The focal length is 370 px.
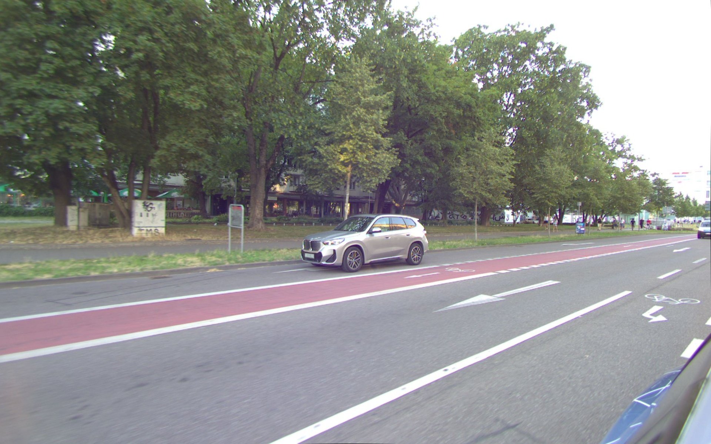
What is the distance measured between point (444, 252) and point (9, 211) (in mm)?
35769

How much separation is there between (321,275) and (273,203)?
61.9 meters

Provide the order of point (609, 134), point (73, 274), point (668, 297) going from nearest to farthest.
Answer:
point (668, 297), point (73, 274), point (609, 134)

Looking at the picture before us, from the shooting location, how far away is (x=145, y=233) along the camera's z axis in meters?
15.3

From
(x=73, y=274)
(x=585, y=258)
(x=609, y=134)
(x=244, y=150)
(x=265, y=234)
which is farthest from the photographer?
(x=609, y=134)

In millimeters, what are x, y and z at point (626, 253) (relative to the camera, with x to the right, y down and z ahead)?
(12209, 1510, 16291)

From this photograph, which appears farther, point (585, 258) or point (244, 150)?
point (244, 150)

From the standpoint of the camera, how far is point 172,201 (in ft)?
146

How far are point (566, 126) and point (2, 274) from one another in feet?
119

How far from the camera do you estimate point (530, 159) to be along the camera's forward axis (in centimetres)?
3070

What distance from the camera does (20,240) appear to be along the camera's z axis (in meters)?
13.1

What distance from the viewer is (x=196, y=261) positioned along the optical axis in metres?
10.8

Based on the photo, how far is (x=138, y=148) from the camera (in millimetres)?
14685

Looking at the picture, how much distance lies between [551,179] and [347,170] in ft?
67.4

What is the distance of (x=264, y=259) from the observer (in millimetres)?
11589

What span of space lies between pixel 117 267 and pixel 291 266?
4487 mm

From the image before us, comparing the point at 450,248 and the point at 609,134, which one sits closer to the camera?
the point at 450,248

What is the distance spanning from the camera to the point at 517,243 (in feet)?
71.2

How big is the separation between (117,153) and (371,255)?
10.8 m

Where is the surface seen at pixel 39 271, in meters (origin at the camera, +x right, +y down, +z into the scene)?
(-7.35, 1.22, 8.67)

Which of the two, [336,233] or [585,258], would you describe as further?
[585,258]

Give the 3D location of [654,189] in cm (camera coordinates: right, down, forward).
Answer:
(3789, -342, 4592)

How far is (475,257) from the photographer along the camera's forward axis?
45.5 feet
